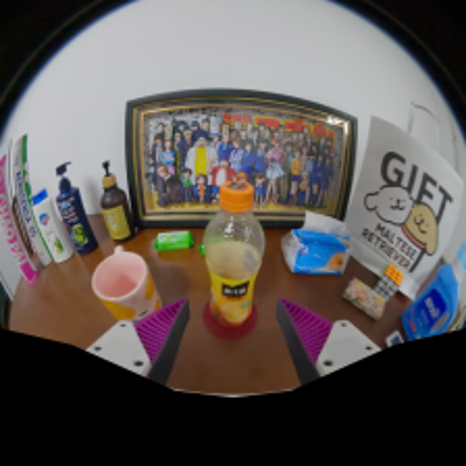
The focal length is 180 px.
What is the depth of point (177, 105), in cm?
33.5
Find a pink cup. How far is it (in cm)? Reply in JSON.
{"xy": [123, 283], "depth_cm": 26.4}
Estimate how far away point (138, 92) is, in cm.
34.1
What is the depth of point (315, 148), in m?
0.409
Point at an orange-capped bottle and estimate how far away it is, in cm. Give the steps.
Location: (234, 240)
Endpoints: (206, 253), (261, 253)
Size in pixels = 261 − 206 = 55 px
Physical size ≈ 5.2 cm
Distance from the camera = focal length × physical size ÷ size in pixels = 180 × 5.2 ÷ 55 = 17.0 cm
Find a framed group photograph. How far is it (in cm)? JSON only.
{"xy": [296, 157], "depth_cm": 41.7}
